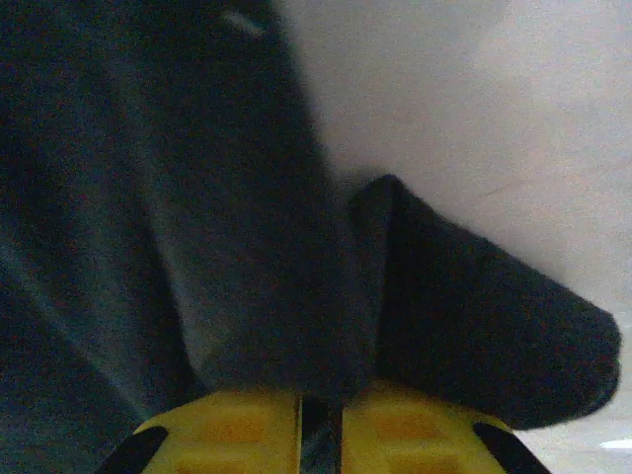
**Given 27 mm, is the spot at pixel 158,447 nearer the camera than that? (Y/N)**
N

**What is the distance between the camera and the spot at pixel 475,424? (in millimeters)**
The spot at pixel 475,424 sits about 63 mm away.

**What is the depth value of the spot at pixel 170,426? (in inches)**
Its depth is about 2.5 in.

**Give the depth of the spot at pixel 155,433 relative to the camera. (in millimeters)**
It's roughly 62 mm from the lens.

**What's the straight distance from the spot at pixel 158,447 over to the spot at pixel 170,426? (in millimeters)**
Roughly 6 mm in a straight line.

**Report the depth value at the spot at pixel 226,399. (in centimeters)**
Maybe 7.2 cm.

